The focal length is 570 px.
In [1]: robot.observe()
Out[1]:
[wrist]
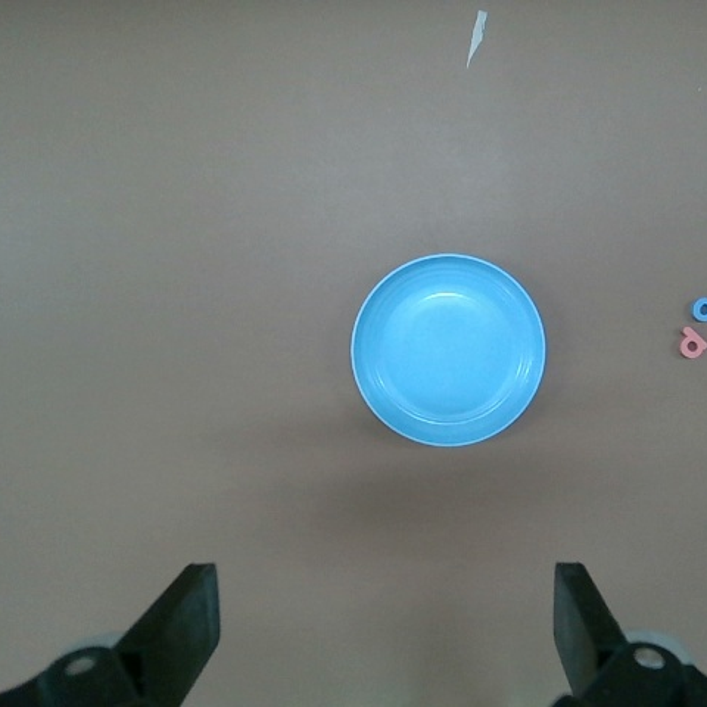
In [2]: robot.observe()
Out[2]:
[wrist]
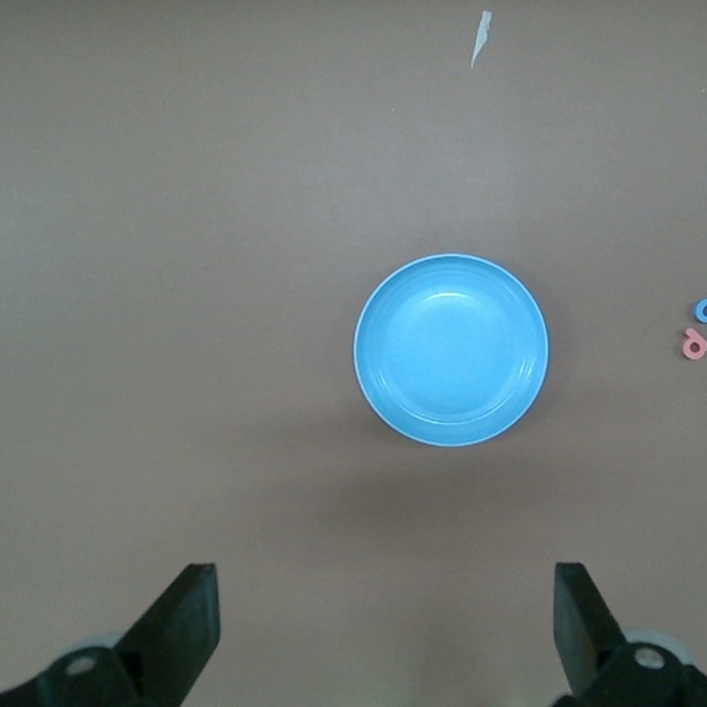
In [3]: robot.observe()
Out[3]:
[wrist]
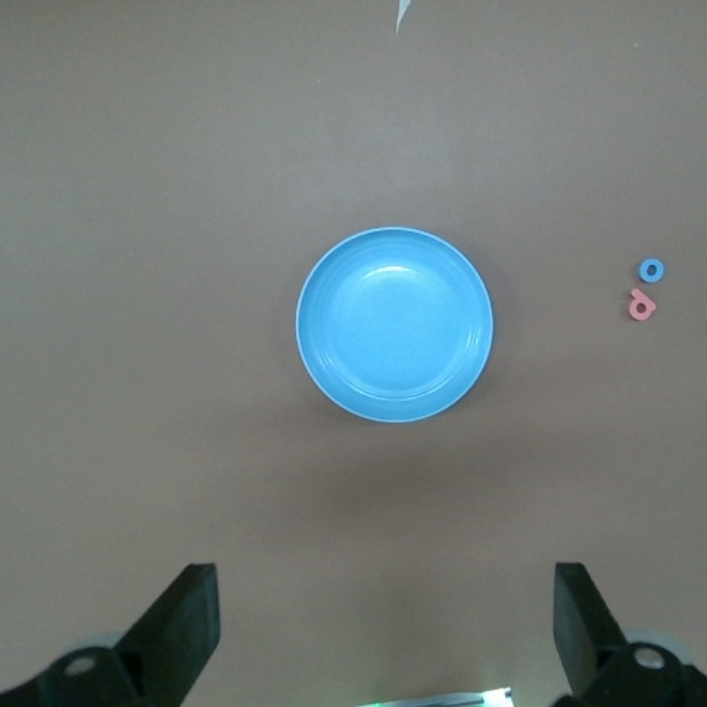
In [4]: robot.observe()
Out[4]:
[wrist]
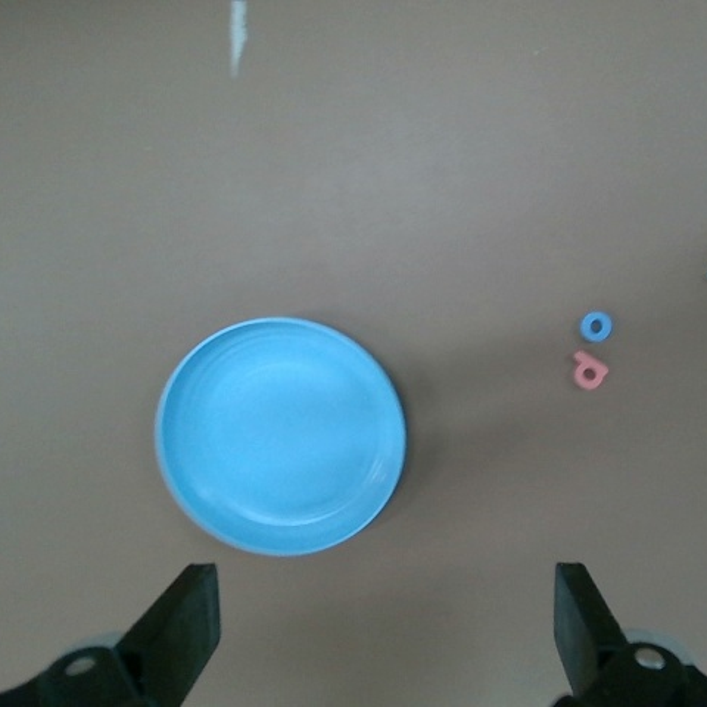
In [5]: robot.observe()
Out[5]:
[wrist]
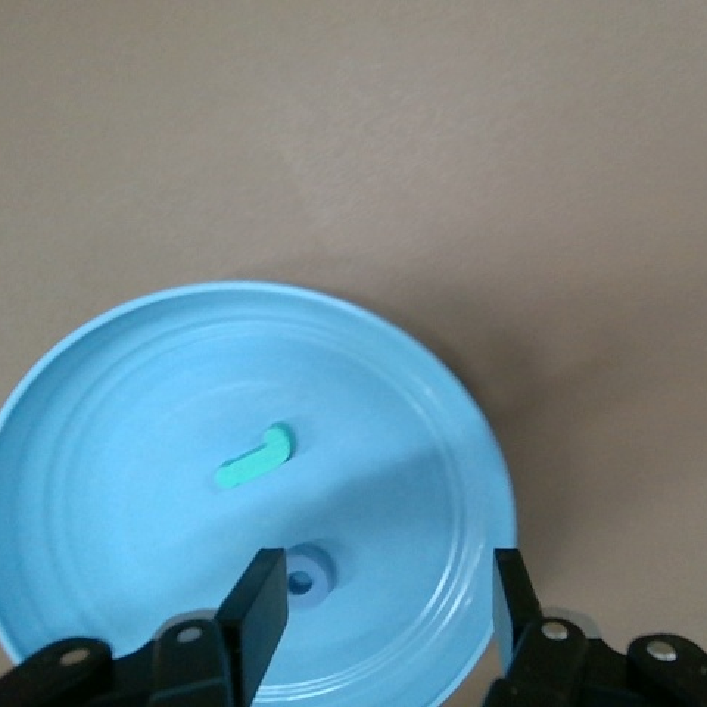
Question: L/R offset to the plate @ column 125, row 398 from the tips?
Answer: left by 10.3 centimetres

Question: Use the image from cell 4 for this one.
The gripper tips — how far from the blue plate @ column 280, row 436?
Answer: 33.0 centimetres

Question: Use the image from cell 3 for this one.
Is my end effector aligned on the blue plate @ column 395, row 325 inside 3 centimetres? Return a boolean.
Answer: false

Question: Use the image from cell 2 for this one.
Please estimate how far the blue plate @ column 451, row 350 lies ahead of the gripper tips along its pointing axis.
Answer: 43.9 centimetres

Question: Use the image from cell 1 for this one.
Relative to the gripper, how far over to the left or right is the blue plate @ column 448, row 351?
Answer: right by 3.5 centimetres

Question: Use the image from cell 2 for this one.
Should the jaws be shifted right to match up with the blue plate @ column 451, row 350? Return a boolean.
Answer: true

